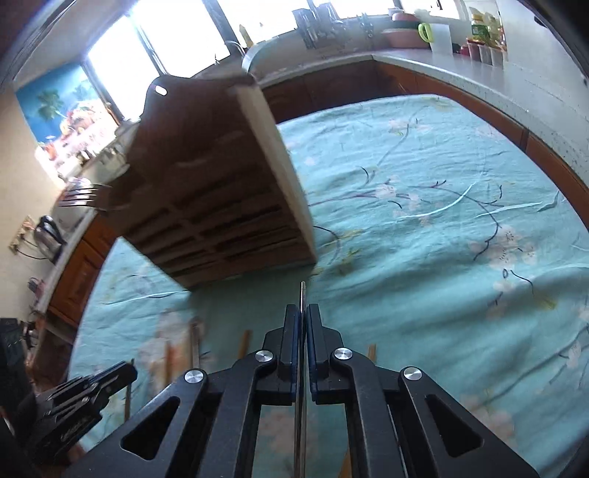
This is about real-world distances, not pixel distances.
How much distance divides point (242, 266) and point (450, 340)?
165mm

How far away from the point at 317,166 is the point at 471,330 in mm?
243

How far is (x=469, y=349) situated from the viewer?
99 mm

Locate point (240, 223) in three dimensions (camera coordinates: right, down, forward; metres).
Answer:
(-0.039, -0.019, 0.147)

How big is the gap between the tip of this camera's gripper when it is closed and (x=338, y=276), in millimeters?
51

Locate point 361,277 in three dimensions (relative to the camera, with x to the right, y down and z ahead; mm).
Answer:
(45, 18, 160)

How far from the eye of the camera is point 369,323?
5.41 inches

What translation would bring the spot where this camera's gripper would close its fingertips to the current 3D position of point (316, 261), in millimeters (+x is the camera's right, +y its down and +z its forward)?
(13, -28, 53)

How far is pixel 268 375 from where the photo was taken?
0.069 meters

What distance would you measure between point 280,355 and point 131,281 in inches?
12.38

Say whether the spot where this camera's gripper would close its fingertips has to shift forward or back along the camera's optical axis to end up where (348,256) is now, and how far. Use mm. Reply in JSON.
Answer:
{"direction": "forward", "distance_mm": 46}

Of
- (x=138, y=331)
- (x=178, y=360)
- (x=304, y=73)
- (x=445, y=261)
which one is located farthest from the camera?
(x=304, y=73)

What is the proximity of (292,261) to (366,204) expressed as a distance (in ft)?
0.284

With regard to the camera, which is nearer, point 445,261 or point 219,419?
point 219,419

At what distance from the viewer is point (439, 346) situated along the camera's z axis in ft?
0.360

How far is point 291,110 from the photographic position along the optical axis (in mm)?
986

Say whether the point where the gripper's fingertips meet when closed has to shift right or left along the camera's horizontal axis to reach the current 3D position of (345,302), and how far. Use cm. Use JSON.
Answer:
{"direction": "right", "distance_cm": 3.1}

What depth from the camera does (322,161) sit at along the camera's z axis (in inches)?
10.78

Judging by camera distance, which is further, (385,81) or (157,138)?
(385,81)

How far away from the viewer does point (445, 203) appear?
0.169 metres

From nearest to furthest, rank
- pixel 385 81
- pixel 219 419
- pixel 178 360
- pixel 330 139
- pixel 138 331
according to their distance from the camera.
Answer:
pixel 219 419
pixel 178 360
pixel 138 331
pixel 330 139
pixel 385 81

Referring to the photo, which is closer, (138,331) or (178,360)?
(178,360)

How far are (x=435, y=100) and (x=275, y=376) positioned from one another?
49.0cm

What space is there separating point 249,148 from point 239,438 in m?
0.120

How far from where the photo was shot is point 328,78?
0.843m

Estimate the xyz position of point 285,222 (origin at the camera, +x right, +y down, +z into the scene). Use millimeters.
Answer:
(-9, -19, 149)

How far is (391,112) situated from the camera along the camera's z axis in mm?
312
